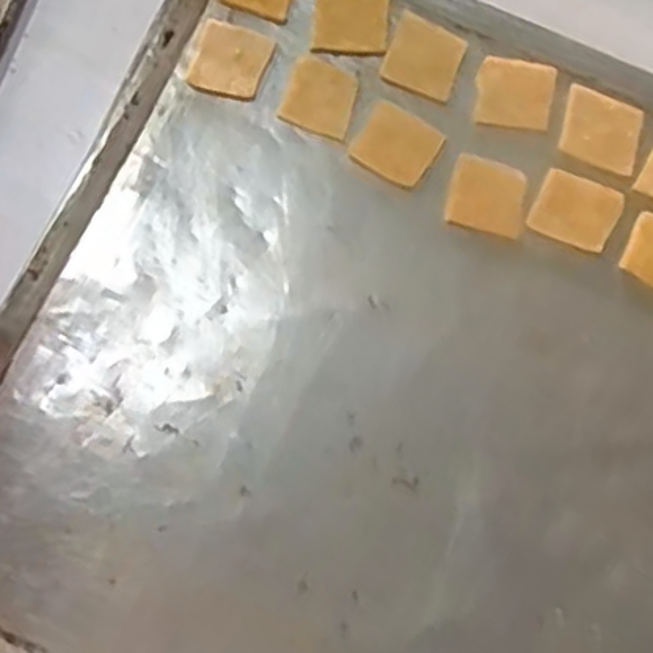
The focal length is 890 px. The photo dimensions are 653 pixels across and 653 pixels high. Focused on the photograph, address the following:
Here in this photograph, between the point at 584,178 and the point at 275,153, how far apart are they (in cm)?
13.7

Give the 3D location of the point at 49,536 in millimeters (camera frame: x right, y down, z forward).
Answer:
(-106, 79, 347)

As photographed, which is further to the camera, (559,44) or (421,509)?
(559,44)

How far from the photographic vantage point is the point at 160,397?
1.182 ft

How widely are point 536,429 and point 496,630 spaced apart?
0.078 meters

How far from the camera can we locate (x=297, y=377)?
36.4 cm

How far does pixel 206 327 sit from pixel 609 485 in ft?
0.573

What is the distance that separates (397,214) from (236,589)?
16.5cm

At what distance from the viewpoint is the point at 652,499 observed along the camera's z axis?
369mm

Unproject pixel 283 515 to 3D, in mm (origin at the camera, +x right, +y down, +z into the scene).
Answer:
(-17, 73, 355)

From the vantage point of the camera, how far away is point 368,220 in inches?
15.04

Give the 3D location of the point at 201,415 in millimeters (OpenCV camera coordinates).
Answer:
(-50, 35, 360)

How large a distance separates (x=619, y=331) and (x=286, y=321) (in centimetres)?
14.0

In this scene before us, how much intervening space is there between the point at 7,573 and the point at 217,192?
171mm

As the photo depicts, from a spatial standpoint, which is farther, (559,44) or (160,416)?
(559,44)

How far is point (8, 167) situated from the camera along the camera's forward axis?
400 mm

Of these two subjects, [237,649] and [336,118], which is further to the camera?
[336,118]

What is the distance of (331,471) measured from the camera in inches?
14.16

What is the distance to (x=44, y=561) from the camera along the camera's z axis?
0.346 metres

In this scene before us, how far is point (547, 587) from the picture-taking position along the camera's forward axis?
0.360 m

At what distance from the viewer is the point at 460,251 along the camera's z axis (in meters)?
0.382
